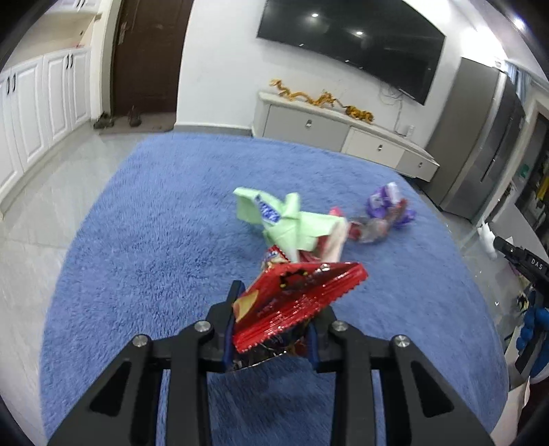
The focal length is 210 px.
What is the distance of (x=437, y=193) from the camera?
5.359 ft

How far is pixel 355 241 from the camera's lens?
0.761 feet

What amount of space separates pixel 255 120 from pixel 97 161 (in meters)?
1.15

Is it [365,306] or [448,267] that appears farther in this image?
[448,267]

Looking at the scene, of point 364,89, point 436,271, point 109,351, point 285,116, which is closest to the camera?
point 109,351

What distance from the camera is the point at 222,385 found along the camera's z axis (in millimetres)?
106

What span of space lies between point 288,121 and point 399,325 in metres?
1.30

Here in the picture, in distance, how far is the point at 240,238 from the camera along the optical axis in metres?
0.20

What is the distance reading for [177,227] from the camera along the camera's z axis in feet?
0.62

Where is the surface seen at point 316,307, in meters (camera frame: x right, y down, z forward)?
(0.017, 0.030, 0.077)

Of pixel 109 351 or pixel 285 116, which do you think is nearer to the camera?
pixel 109 351

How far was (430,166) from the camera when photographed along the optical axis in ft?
5.13

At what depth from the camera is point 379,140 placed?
1.36 metres

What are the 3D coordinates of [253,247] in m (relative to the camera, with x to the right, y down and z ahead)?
(-0.017, 0.015, 0.195)

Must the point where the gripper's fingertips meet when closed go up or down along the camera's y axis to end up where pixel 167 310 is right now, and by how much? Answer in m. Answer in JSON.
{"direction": "down", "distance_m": 0.023}

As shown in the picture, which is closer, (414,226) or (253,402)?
(253,402)

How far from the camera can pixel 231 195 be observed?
24.2cm

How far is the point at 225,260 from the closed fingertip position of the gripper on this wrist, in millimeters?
62

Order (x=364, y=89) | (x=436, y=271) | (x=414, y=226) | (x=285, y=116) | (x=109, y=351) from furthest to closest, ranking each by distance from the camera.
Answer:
(x=364, y=89)
(x=285, y=116)
(x=414, y=226)
(x=436, y=271)
(x=109, y=351)

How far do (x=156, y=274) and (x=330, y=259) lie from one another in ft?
0.48

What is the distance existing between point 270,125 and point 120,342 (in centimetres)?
133.5

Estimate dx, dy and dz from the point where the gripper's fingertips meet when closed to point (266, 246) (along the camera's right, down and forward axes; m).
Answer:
(-0.005, -0.021, 0.067)

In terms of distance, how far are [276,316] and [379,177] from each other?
0.42m

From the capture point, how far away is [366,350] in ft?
0.20

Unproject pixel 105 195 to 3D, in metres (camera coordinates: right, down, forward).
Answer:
(-0.201, -0.043, 0.194)

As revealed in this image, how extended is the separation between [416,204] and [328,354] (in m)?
0.42

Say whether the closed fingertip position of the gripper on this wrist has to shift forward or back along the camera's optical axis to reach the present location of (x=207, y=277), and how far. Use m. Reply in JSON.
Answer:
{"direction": "forward", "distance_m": 0.031}
